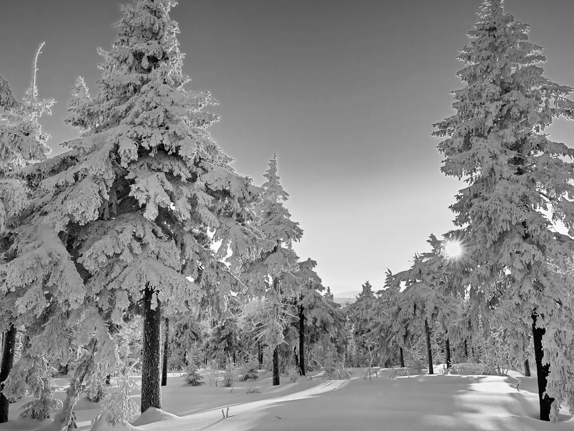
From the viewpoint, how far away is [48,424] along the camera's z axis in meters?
12.2

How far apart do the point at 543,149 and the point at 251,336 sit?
31.3 meters

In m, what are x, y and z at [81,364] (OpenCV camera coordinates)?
(-5.88, 4.29, 10.89)

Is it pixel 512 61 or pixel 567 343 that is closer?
pixel 567 343

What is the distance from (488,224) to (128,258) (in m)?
10.5

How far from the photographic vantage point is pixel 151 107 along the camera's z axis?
36.3 feet

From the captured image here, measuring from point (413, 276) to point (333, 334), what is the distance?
8001 millimetres

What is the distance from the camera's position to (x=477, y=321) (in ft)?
39.1

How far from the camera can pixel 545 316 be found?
9.74 m

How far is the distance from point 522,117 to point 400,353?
32.7m

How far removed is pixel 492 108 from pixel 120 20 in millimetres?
12435

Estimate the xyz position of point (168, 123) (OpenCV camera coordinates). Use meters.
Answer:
(-3.45, -2.71, 10.94)

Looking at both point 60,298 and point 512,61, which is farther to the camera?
point 512,61

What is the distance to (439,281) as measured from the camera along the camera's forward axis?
1274 centimetres

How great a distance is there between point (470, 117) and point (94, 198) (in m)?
12.0

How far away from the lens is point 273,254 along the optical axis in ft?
70.6

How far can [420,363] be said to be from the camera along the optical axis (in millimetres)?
40925

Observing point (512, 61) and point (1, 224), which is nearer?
point (1, 224)

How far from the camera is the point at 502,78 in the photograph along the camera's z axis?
11444mm

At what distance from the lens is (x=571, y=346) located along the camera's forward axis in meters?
9.25

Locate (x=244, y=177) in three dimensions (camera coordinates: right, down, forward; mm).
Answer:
(-1318, -1186, 11476)
